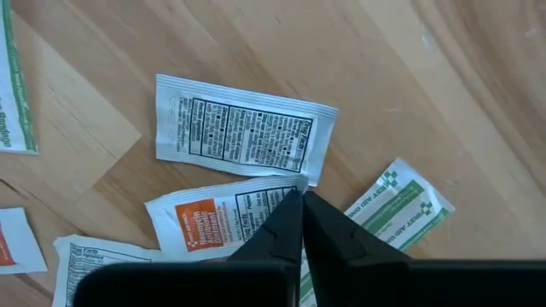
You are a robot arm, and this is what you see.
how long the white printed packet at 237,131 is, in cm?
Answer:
6
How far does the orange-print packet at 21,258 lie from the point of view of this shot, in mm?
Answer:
117
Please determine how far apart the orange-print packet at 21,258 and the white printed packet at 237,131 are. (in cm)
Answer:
11
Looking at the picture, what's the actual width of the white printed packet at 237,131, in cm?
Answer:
3
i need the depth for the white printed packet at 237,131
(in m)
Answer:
0.10
